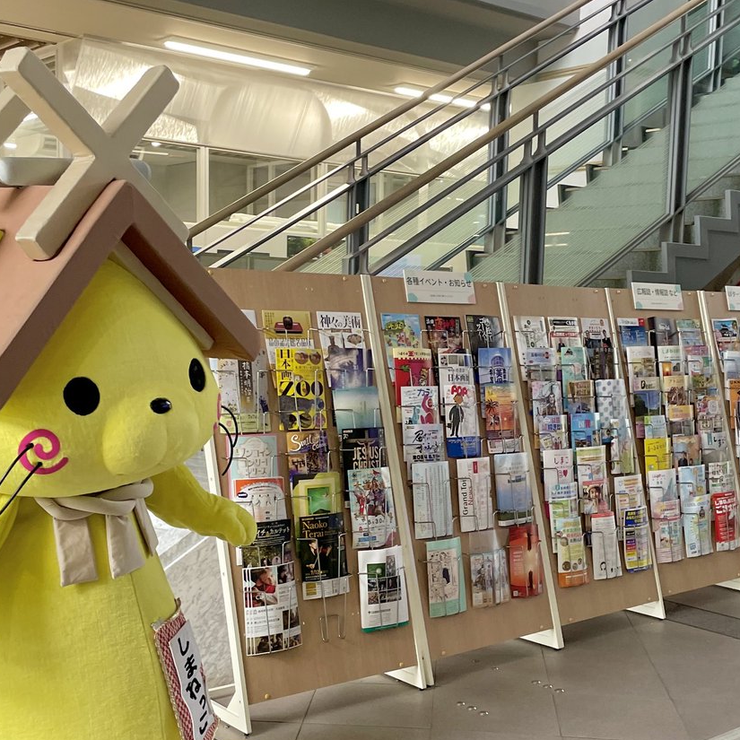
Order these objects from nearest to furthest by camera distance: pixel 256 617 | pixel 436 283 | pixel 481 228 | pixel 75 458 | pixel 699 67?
pixel 75 458, pixel 256 617, pixel 436 283, pixel 481 228, pixel 699 67

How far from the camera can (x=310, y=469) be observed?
3.28m

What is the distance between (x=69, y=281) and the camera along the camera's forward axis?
196 cm

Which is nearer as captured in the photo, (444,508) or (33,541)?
(33,541)

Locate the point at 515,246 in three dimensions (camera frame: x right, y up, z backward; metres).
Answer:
(0.70, 0.59, -4.82)

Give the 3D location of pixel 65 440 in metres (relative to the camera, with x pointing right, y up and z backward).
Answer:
(-0.61, -0.14, -2.01)

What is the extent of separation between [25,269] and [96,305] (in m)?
0.17

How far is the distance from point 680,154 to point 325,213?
203 cm

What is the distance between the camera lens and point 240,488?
3145mm

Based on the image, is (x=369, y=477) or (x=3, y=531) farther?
(x=369, y=477)

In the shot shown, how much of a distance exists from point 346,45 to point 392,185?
10.8 ft

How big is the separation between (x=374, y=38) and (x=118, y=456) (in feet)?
23.1

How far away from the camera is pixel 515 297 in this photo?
13.0 ft

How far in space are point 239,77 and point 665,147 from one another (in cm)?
468

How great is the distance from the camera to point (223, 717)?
319 cm

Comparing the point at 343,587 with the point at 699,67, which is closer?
the point at 343,587

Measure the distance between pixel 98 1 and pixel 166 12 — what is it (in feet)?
1.65

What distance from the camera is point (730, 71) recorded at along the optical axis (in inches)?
241

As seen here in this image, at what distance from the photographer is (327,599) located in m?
3.28

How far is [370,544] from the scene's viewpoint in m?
3.37

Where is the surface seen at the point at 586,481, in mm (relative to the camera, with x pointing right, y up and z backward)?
(879, -452, -4023)

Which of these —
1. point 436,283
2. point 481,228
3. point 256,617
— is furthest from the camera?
point 481,228

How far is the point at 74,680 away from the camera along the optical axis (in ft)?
6.89
